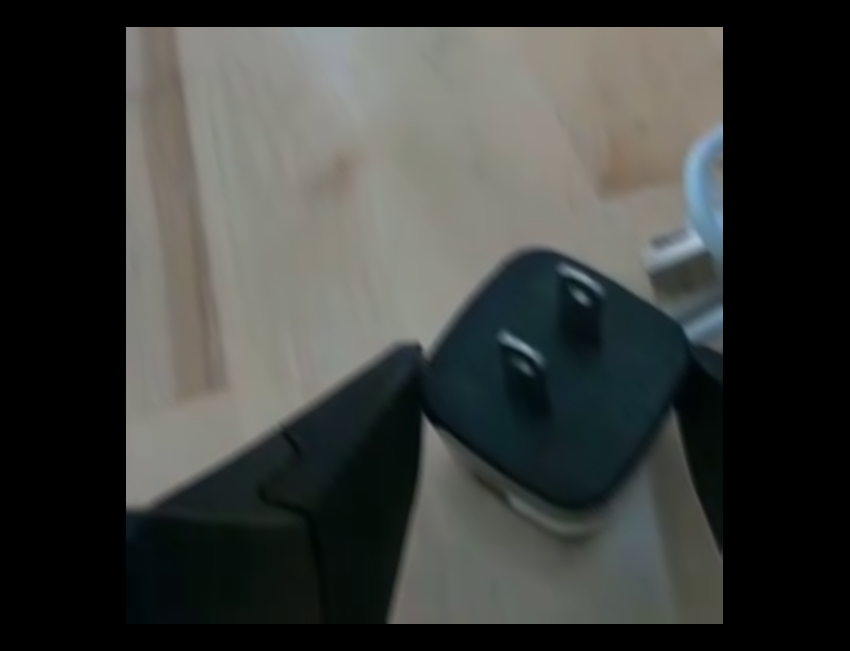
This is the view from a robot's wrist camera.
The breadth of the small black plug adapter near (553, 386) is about 0.03 m.
